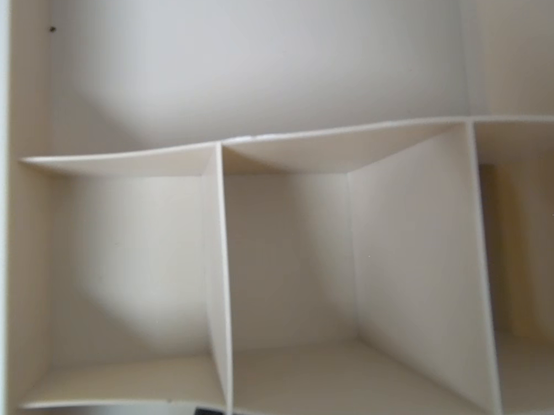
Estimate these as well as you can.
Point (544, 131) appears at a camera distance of 0.097 m.
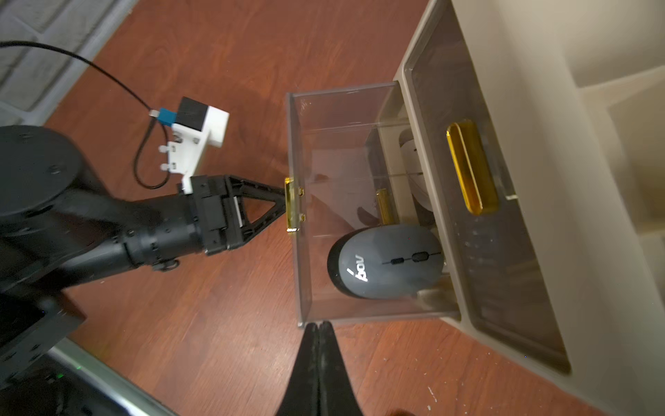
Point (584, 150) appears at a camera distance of 0.083 m.
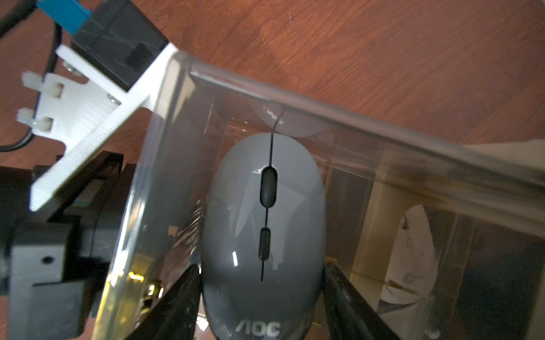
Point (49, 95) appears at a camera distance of 0.090 m.
